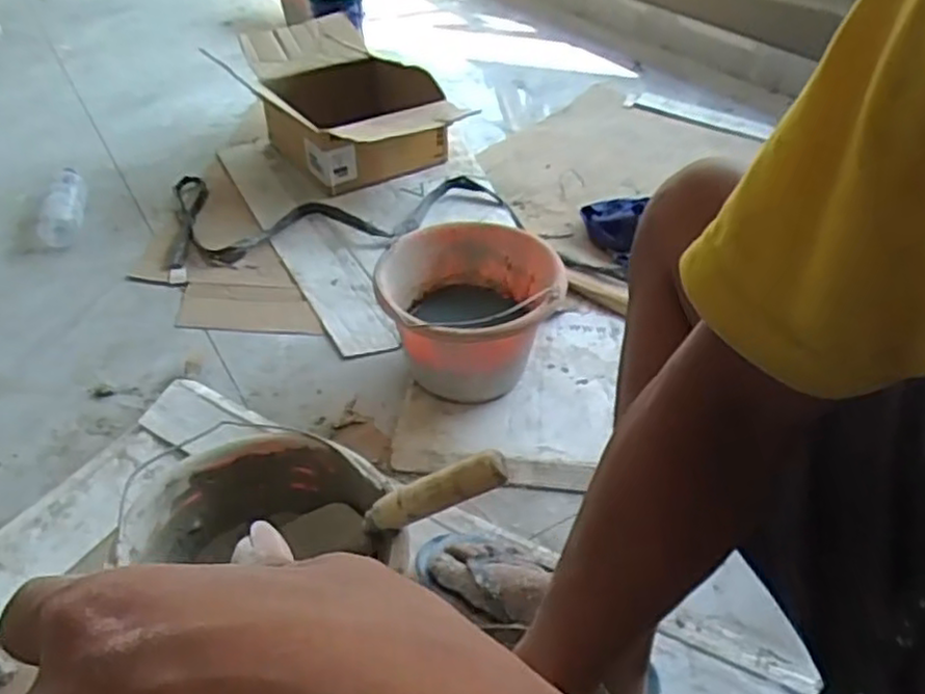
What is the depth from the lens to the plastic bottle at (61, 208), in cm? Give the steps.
Edges: (73, 169), (51, 248)
True size across the view: about 14.9 cm
Size in pixels = sqrt((73 - 51)^2 + (248 - 169)^2) = 82 px
Focal length: about 730 px
Depth = focal length * true size / size in pixels = 730 * 14.9 / 82 = 132.6 cm
